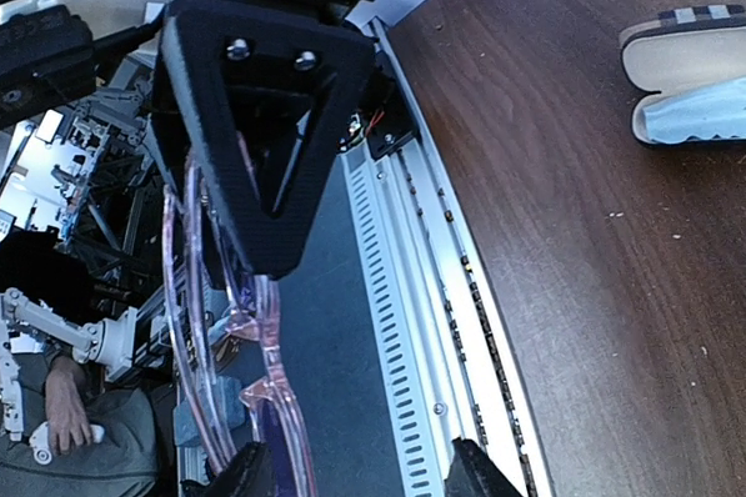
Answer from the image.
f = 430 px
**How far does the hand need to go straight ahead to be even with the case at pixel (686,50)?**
That'd be 19.9 centimetres.

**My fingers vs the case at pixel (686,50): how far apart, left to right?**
About 24.5 centimetres to the right, I think.

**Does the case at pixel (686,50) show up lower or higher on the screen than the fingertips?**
In the image, the case at pixel (686,50) appears higher than the fingertips.

